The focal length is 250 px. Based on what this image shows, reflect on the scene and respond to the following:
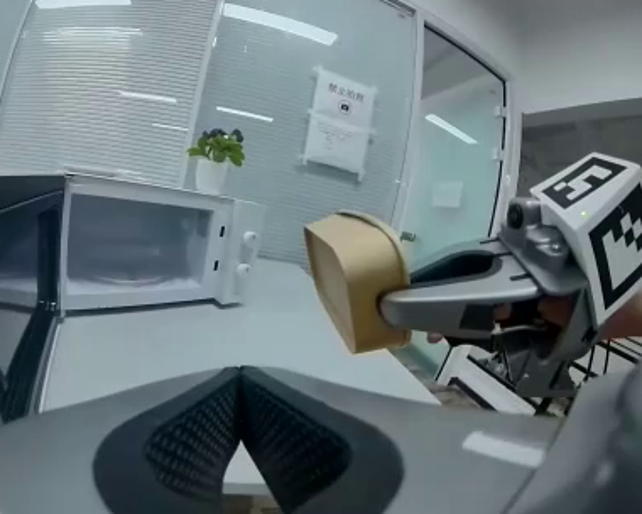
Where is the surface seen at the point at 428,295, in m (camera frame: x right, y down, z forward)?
(0.070, 0.024, 0.169)

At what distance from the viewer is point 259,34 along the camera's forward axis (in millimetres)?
940

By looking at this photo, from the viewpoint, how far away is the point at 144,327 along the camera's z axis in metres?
0.36

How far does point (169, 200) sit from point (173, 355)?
271 mm

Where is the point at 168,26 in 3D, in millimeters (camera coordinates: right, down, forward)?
(-614, -1074, 759)

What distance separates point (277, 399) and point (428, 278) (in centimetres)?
15.9

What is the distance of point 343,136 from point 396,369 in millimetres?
1059

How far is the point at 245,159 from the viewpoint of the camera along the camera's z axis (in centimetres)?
104.7

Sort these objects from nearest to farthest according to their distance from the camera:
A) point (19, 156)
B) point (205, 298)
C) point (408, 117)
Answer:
point (205, 298) → point (19, 156) → point (408, 117)

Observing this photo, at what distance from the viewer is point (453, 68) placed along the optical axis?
1.67 meters

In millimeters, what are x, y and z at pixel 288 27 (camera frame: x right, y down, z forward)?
(-85, -1111, 984)

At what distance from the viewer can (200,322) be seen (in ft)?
1.48

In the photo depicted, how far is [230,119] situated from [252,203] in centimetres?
70.9

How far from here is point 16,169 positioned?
58.9 centimetres

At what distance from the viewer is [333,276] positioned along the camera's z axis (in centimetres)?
20.9

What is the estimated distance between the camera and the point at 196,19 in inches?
31.73

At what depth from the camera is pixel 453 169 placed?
1923mm

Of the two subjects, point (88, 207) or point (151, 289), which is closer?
point (88, 207)

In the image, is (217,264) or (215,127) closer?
(217,264)

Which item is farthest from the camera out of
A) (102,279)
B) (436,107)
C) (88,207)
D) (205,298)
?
(436,107)

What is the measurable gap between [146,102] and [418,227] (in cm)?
207.1

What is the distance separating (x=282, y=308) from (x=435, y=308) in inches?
20.72

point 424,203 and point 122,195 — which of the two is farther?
point 424,203
